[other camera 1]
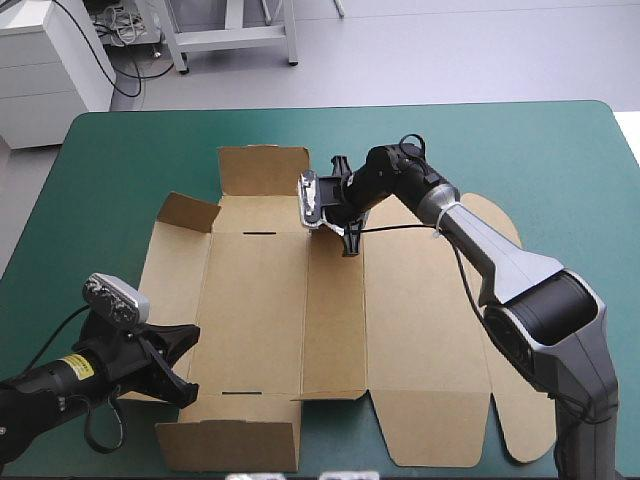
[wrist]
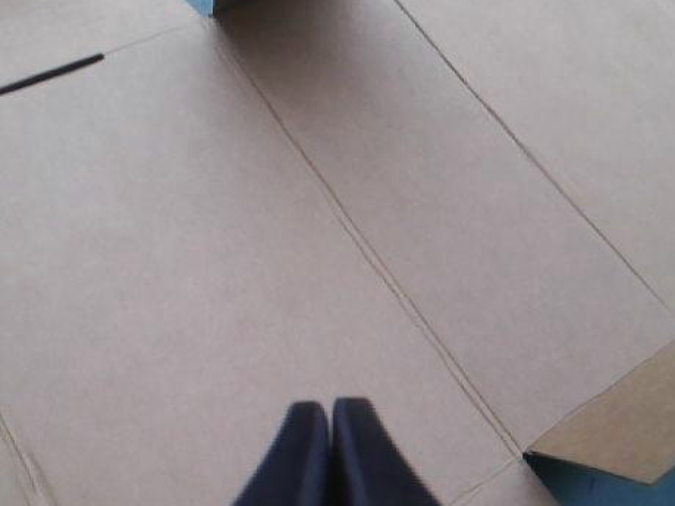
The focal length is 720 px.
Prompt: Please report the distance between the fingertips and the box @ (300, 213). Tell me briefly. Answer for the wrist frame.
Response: Something like 250 millimeters.

